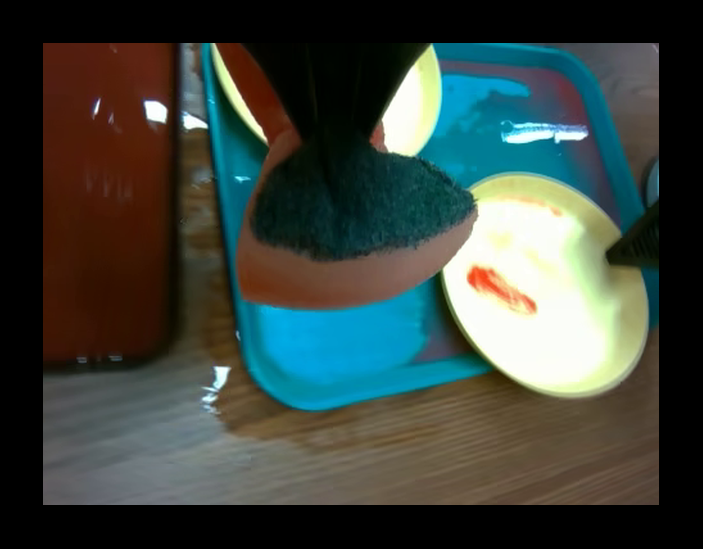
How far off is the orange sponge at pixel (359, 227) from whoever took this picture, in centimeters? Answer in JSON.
{"estimate_cm": 8.3}
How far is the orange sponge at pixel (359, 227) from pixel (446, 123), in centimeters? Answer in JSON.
{"estimate_cm": 33.3}
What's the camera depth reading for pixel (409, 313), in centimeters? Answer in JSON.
{"estimate_cm": 31.9}
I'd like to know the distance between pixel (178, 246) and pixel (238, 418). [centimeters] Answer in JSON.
{"estimate_cm": 11.8}
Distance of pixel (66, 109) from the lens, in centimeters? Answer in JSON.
{"estimate_cm": 26.3}
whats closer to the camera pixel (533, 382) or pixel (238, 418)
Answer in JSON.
{"estimate": "pixel (238, 418)"}
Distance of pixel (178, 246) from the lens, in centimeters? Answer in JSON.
{"estimate_cm": 26.9}
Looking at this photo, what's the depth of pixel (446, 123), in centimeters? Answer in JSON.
{"estimate_cm": 37.8}
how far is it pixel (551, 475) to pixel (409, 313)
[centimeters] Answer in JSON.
{"estimate_cm": 17.6}
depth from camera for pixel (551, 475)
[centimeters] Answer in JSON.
{"estimate_cm": 33.4}
